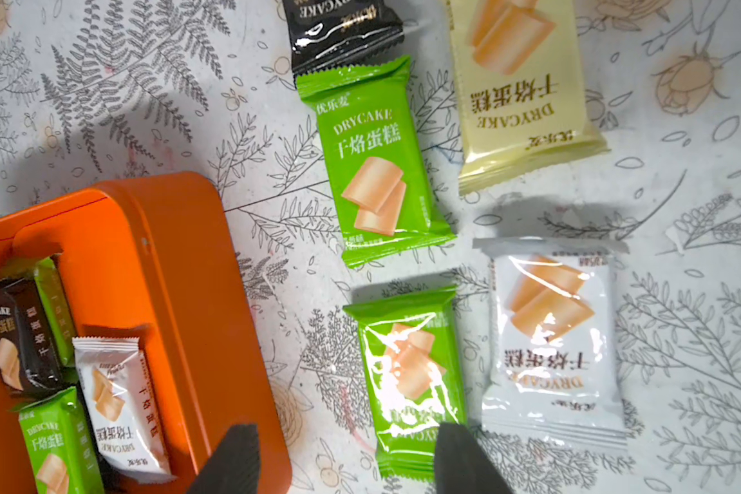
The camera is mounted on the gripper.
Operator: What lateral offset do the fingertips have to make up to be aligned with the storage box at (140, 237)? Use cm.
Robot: 8.8 cm left
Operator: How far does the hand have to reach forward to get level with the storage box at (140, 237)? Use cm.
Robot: 9.4 cm
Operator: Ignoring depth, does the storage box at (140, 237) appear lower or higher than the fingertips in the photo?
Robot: higher
